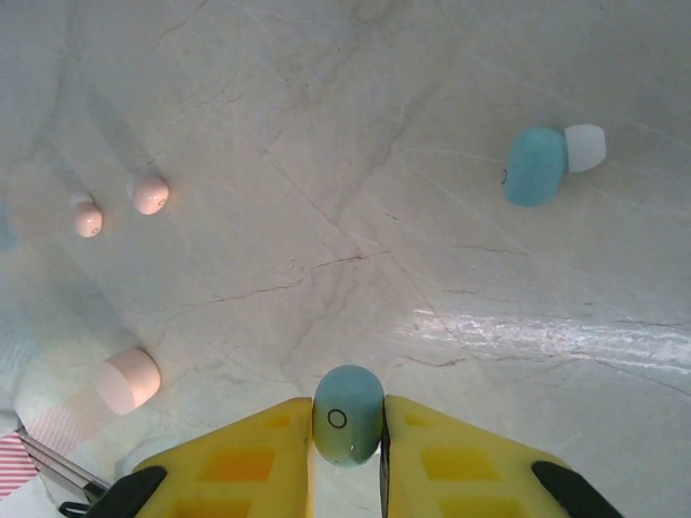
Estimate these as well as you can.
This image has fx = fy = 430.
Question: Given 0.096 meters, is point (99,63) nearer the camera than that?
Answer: no

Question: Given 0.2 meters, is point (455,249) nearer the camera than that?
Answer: yes

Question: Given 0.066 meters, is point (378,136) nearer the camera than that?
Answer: no

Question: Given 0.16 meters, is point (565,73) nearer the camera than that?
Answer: yes

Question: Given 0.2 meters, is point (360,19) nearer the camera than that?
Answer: yes

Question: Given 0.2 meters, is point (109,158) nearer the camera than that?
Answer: no

